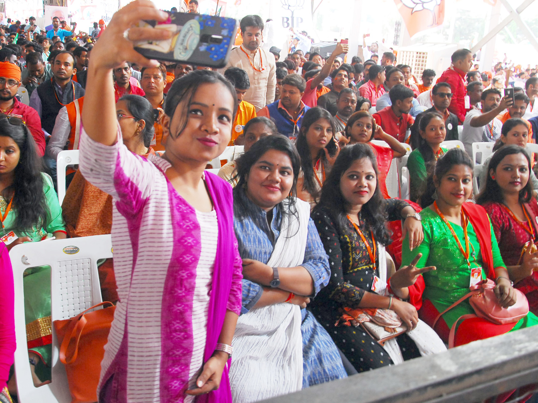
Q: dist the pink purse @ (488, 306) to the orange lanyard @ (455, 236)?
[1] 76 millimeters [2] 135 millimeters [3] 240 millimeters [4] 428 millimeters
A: [3] 240 millimeters
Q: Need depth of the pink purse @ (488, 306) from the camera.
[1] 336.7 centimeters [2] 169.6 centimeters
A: [2] 169.6 centimeters
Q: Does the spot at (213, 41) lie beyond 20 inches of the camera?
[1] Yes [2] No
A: [1] Yes
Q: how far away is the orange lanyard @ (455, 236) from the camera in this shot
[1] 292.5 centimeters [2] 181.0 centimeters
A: [2] 181.0 centimeters
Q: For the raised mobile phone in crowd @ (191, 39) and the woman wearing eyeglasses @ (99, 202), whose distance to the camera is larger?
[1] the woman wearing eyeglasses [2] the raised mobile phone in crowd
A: [1] the woman wearing eyeglasses
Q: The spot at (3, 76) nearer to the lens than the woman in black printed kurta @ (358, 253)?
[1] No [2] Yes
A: [1] No
